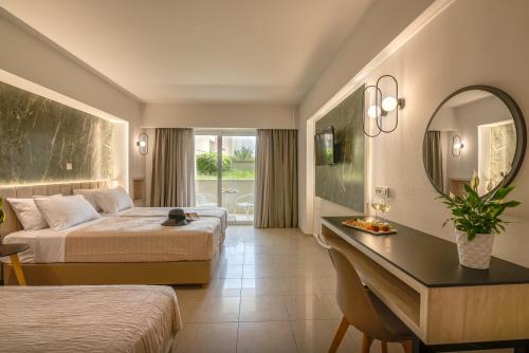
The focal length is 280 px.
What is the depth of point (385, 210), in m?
2.466
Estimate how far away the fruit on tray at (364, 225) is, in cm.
203.3
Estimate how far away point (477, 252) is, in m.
1.192
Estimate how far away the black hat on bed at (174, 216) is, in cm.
338.7
